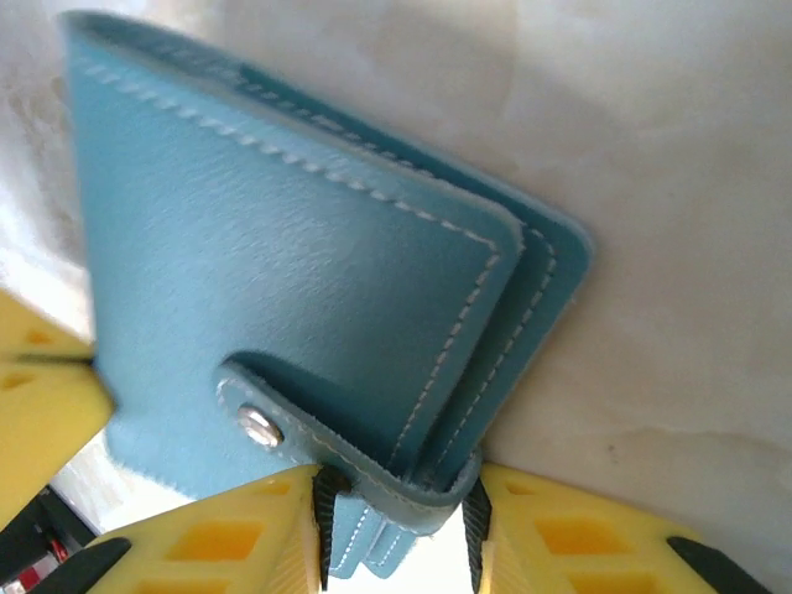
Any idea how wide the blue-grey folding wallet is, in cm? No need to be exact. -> 8 cm
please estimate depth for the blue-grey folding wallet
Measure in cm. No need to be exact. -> 7 cm
